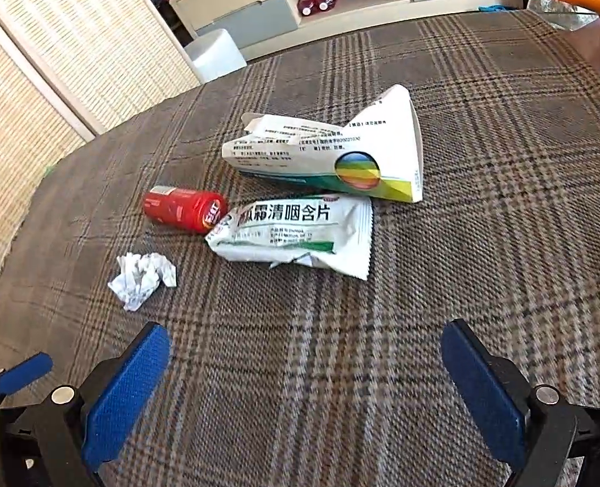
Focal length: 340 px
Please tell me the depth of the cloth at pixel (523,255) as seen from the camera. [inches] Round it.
Looks like 6 inches.

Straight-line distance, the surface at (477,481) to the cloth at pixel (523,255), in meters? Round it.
roughly 0.12 meters

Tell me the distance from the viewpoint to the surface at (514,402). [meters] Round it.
Roughly 0.06 meters from the viewpoint.

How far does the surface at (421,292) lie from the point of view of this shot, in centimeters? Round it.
About 18 centimeters.

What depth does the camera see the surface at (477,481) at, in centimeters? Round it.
Close to 11 centimeters.

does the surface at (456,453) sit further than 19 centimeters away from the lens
Nope.

